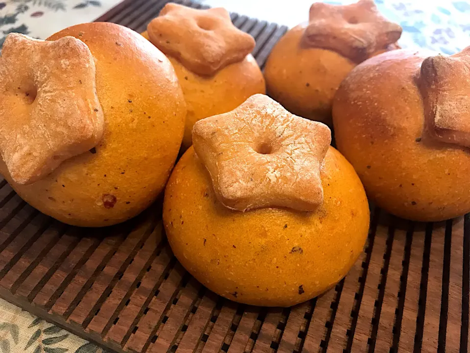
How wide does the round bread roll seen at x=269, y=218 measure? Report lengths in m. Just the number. 0.083
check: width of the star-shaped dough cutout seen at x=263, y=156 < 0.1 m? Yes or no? Yes
